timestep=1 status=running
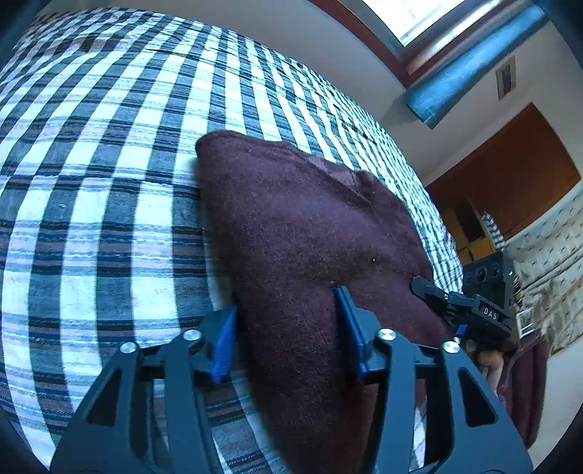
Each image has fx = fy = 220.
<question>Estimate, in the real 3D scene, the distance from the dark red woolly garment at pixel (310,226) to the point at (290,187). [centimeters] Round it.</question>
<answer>4 cm</answer>
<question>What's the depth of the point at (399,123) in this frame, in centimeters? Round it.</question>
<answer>107 cm</answer>
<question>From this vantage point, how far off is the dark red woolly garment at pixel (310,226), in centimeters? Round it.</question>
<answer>13 cm</answer>
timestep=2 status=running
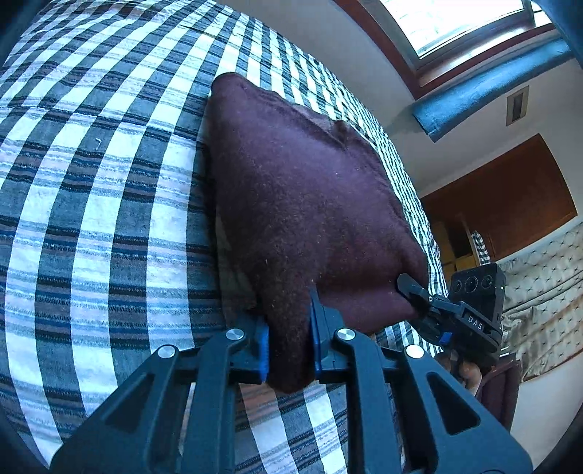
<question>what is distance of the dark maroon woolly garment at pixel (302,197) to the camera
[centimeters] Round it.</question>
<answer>13 cm</answer>
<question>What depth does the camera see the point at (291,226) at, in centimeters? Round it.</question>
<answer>11 cm</answer>
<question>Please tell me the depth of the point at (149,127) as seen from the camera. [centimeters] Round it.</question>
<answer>12 cm</answer>
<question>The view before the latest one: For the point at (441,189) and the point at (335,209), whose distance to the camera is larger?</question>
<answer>the point at (441,189)</answer>
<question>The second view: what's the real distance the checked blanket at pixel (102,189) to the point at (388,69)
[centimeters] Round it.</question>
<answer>106 cm</answer>
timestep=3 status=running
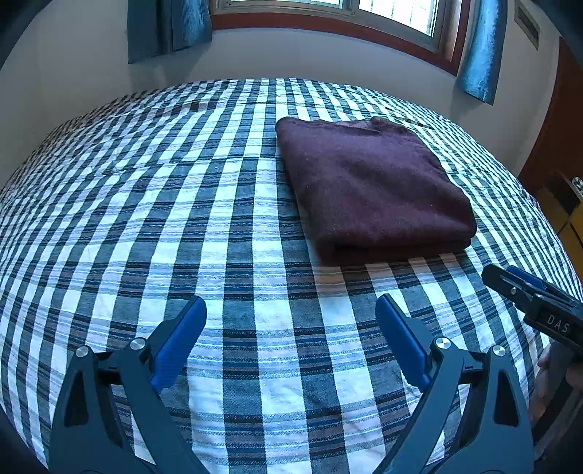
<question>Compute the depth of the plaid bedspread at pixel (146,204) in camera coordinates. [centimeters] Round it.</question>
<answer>20 cm</answer>
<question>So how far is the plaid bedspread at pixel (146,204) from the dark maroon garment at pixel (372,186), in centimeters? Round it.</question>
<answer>23 cm</answer>
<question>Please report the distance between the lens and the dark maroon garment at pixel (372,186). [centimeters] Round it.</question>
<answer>19 cm</answer>
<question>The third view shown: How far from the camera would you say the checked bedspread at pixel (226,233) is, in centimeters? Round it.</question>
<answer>19 cm</answer>
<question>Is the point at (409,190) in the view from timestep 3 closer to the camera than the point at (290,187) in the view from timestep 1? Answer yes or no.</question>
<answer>no</answer>
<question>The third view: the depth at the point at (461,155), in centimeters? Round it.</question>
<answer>39 cm</answer>
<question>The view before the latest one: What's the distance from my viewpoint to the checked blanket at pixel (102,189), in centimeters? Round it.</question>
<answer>9 cm</answer>
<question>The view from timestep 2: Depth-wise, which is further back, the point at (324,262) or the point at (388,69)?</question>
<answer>the point at (388,69)</answer>
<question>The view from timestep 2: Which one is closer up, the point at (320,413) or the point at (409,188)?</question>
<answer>the point at (320,413)</answer>
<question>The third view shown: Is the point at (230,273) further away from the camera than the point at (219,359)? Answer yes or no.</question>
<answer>yes</answer>
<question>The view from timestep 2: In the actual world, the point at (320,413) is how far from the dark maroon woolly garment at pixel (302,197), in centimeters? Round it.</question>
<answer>16 cm</answer>
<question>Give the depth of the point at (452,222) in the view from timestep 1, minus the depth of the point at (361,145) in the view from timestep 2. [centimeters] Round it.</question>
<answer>113 cm</answer>
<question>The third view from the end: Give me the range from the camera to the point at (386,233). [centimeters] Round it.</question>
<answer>20 cm</answer>
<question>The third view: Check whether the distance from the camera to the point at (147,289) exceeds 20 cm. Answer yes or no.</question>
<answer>no</answer>
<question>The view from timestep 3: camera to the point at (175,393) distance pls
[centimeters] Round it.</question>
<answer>10 cm</answer>
